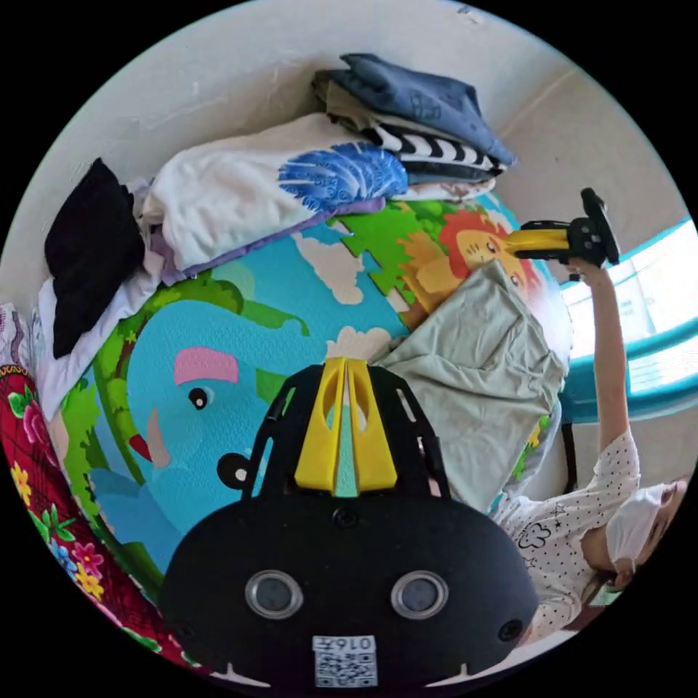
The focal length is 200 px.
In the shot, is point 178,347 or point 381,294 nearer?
point 178,347

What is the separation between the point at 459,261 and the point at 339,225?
13.06 inches

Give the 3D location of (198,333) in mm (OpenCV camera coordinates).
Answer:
(-261, -36, 285)

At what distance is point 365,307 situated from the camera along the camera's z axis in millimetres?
378

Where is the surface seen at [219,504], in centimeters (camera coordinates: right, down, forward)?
(-22.7, 25.4, 24.6)

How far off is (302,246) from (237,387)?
288 millimetres

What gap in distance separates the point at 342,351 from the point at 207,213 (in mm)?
312

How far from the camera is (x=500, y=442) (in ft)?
1.312

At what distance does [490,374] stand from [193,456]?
0.608 meters

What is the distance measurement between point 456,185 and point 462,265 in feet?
1.031

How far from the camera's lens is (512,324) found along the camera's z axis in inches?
18.57

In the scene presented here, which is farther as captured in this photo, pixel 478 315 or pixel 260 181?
pixel 478 315

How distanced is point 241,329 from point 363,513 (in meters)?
0.335

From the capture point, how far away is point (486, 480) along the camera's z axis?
0.374 meters

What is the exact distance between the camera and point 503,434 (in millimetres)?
405

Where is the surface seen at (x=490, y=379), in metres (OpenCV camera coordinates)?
(0.315, 0.057, 0.407)

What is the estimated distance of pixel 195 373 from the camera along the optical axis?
0.903ft

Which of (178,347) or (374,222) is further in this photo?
(374,222)

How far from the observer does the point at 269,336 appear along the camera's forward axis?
1.053 feet

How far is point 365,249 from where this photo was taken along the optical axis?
40.4 centimetres

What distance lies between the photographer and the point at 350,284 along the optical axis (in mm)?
379
